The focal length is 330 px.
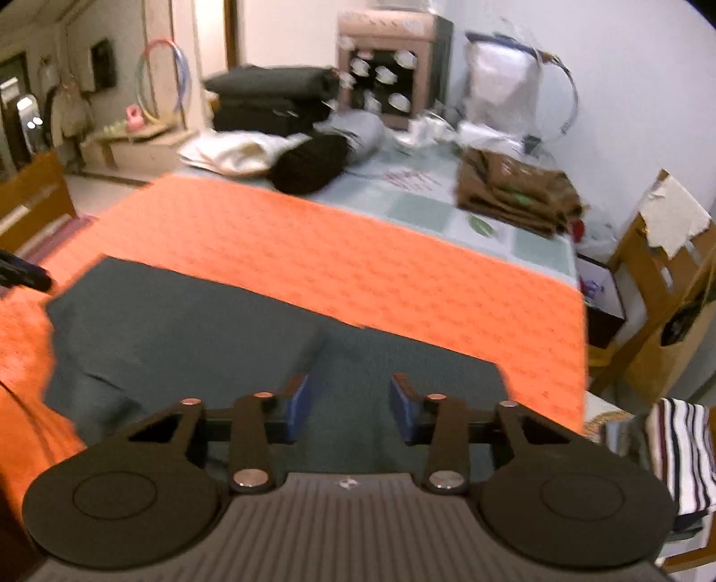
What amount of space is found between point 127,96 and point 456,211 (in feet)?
12.851

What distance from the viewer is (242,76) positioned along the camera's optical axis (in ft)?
1.768

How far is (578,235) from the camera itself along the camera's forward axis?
796mm

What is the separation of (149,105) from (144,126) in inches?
11.98

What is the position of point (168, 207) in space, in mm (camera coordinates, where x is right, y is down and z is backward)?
(-319, -164, -500)

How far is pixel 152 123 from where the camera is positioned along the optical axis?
2.443 m

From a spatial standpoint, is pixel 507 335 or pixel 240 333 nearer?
pixel 240 333

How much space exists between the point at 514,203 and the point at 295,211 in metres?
0.343

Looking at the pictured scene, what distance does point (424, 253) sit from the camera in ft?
1.338

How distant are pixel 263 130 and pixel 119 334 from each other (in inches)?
19.10

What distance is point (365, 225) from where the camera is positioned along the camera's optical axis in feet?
1.480

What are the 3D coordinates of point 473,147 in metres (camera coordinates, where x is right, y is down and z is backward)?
(0.244, -0.307, -0.582)

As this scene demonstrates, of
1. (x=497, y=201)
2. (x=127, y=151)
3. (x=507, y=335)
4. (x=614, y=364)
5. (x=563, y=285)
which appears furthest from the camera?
(x=127, y=151)

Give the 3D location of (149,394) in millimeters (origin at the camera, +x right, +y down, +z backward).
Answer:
(-170, 78, -233)

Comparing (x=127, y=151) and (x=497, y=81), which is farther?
(x=127, y=151)

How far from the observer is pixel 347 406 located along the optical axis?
9.25 inches

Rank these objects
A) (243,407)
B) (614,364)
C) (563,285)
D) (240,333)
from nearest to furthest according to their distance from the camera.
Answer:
(243,407)
(240,333)
(563,285)
(614,364)

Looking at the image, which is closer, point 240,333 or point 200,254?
point 240,333

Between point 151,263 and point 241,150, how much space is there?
0.279 meters

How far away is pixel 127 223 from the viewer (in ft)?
1.542

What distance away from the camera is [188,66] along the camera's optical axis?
2037 millimetres

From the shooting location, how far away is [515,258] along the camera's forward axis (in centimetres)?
41.0

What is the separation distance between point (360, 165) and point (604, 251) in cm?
79.3
